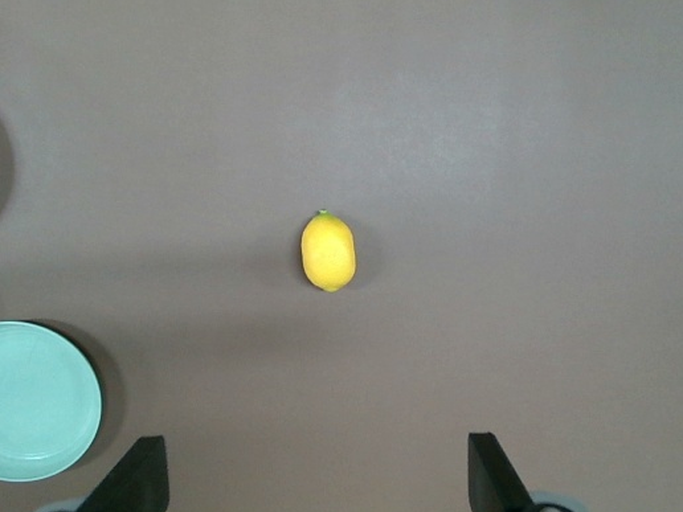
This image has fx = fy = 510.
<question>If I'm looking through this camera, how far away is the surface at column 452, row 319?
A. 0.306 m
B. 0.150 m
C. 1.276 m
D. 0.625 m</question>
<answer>D. 0.625 m</answer>
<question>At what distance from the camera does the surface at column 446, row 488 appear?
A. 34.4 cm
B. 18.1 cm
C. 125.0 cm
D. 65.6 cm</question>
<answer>D. 65.6 cm</answer>
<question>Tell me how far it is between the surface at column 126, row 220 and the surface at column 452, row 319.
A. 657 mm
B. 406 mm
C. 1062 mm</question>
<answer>B. 406 mm</answer>
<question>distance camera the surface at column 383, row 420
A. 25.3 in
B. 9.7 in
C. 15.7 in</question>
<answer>A. 25.3 in</answer>
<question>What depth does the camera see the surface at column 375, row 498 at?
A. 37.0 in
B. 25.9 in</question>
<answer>B. 25.9 in</answer>
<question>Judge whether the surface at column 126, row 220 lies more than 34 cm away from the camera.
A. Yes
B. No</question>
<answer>A. Yes</answer>
